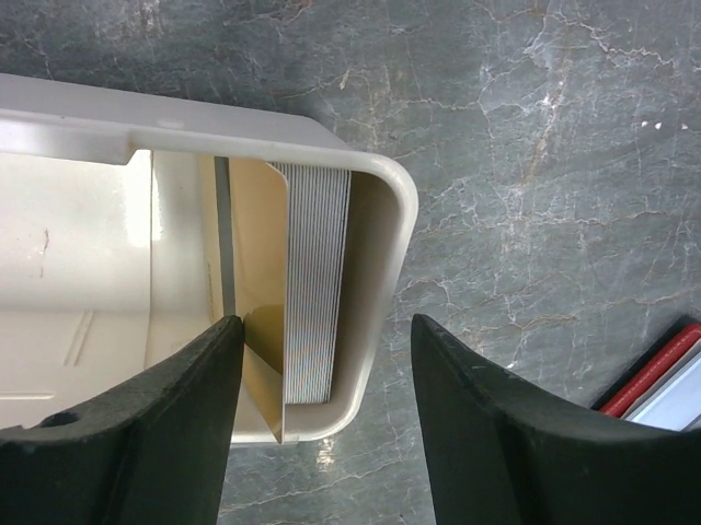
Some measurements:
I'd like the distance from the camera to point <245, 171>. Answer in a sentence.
The z-distance from the camera to point <245, 171> is 12.4 centimeters.

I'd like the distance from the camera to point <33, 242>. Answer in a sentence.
The z-distance from the camera to point <33, 242> is 15.8 centimeters.

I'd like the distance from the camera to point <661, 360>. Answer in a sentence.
The z-distance from the camera to point <661, 360> is 27.2 centimeters.

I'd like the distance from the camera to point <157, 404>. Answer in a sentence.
The z-distance from the camera to point <157, 404> is 7.9 centimeters.

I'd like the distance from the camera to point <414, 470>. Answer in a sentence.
The z-distance from the camera to point <414, 470> is 28.5 centimeters.

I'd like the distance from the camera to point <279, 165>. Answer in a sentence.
The z-distance from the camera to point <279, 165> is 10.8 centimeters.

